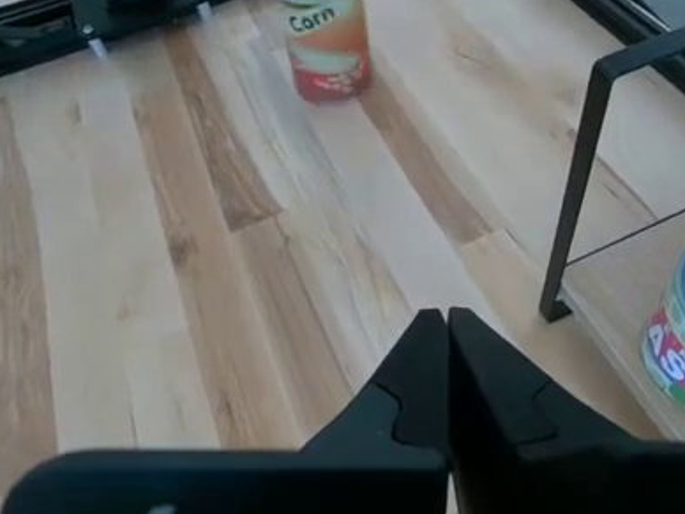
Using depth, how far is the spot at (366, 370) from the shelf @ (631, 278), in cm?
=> 15.5 centimeters
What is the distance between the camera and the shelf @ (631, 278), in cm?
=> 29.3 centimeters
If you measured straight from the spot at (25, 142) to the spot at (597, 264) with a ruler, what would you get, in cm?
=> 46.7 centimeters
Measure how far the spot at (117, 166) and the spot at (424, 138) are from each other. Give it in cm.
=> 24.6 centimeters
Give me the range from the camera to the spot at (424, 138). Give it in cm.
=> 43.6 centimeters
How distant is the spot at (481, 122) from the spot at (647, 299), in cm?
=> 20.3 centimeters
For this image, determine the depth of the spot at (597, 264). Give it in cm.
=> 30.1 centimeters
